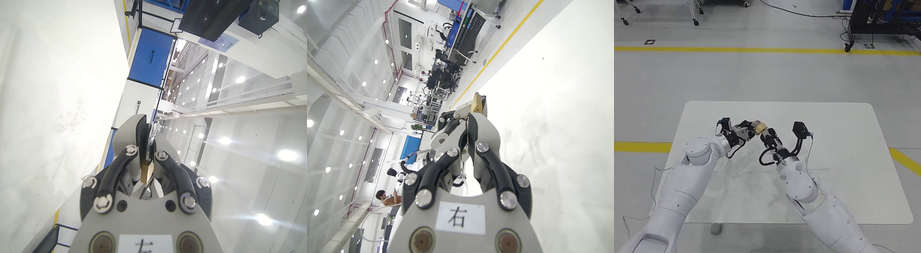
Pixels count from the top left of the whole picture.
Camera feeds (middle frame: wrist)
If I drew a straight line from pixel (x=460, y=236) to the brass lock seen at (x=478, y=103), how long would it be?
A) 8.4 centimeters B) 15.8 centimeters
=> B
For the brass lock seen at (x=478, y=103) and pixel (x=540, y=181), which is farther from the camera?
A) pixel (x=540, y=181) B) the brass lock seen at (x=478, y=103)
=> A
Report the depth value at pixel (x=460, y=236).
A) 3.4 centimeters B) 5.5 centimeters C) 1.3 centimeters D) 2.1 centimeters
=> B
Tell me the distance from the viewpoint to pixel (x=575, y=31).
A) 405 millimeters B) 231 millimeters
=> B
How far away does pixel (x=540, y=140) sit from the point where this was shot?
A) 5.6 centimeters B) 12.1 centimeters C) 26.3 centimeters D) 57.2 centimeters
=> C
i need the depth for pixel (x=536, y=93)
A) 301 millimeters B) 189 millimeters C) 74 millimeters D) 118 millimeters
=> A
